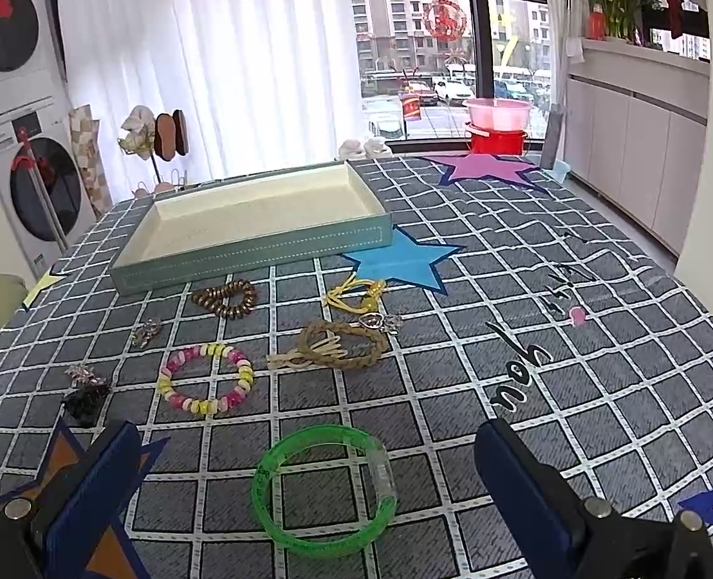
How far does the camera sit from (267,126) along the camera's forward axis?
6.210 ft

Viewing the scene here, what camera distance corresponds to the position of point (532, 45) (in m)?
1.847

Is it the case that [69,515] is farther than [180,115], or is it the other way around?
[180,115]

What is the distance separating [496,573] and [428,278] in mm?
247

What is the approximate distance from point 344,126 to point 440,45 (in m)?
0.757

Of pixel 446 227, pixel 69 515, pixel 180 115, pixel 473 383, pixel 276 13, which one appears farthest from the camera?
pixel 180 115

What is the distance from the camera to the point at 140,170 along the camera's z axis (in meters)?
1.919

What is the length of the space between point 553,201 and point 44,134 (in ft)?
6.429

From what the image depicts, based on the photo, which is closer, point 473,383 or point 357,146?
point 473,383

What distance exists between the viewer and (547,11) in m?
1.673

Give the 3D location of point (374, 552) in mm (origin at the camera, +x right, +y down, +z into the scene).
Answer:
(12, 123, 157)

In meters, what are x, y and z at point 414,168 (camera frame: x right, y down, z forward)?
(0.095, -0.192, 0.607)

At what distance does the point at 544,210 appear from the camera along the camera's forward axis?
0.463 m

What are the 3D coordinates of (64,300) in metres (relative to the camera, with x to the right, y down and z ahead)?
(-0.335, 0.008, 0.367)

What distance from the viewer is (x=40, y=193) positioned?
1.046m

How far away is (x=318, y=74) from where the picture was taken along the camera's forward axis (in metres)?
1.771

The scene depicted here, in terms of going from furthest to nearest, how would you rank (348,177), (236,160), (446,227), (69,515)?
1. (236,160)
2. (348,177)
3. (446,227)
4. (69,515)

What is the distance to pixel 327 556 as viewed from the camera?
0.500ft

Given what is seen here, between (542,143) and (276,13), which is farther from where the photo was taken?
(542,143)

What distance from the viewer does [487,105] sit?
5.927 feet

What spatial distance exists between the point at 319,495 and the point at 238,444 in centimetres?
6.1

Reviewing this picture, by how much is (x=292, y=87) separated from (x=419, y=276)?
1797mm

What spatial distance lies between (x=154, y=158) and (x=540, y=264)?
6.859 ft
